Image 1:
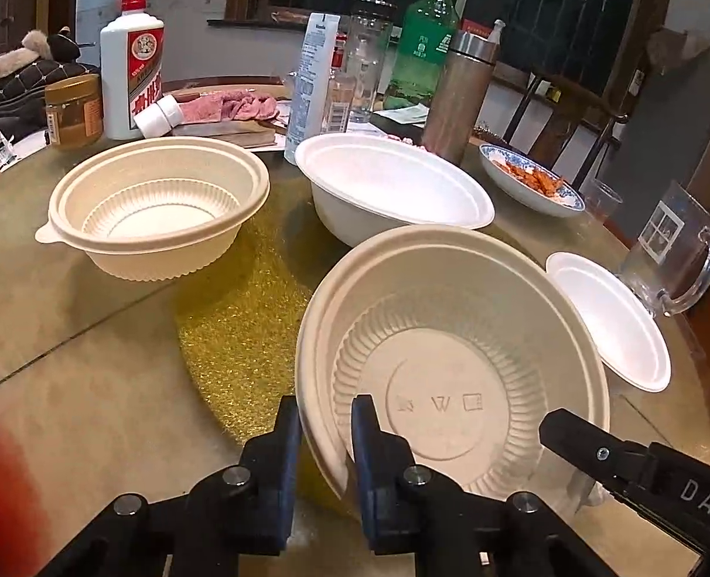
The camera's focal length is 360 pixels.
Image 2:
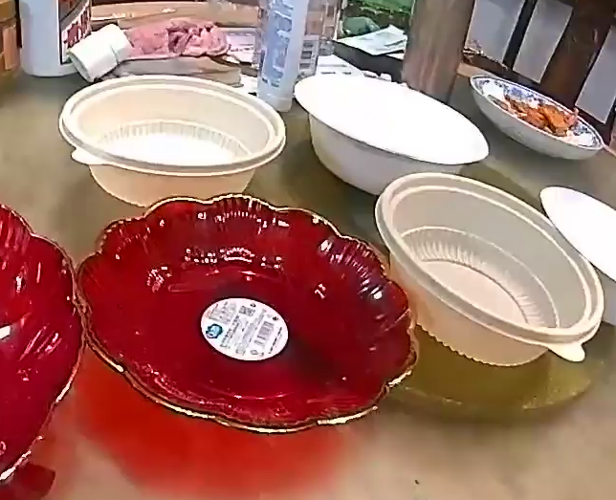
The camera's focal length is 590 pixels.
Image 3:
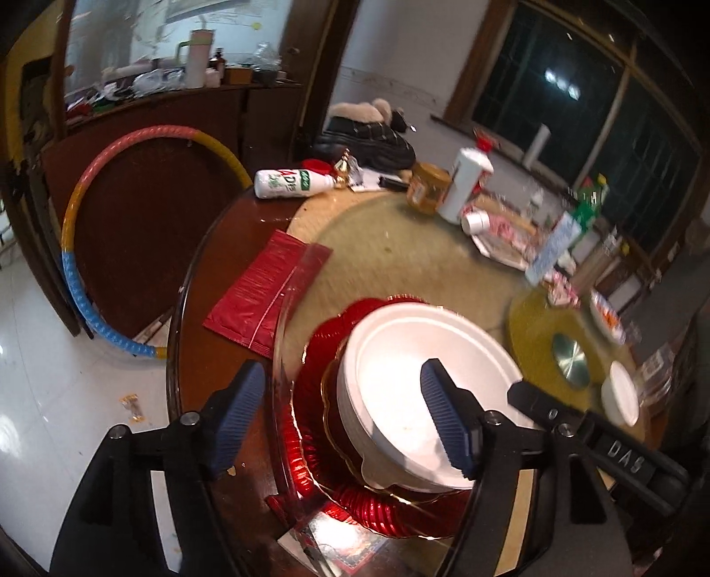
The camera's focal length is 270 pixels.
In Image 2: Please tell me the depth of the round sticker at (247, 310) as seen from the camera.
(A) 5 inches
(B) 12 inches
(B) 12 inches
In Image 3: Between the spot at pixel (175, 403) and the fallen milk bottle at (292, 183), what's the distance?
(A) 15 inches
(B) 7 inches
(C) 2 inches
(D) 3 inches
(A) 15 inches
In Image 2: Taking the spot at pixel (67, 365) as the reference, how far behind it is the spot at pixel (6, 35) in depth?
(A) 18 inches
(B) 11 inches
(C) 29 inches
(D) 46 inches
(B) 11 inches
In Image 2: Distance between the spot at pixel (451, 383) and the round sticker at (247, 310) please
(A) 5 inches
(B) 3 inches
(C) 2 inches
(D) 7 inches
(A) 5 inches
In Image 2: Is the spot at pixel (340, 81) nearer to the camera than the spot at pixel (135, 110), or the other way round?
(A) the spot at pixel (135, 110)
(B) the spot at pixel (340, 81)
(A) the spot at pixel (135, 110)
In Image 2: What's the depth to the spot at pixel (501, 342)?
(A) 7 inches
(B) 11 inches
(B) 11 inches
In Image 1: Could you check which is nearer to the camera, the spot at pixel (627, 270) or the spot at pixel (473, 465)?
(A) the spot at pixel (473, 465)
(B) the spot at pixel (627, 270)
(A) the spot at pixel (473, 465)
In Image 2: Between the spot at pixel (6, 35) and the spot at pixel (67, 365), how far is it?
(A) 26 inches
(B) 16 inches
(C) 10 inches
(B) 16 inches
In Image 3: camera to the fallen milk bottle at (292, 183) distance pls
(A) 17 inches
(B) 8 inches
(A) 17 inches
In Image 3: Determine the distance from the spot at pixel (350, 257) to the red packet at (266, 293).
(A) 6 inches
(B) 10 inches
(A) 6 inches
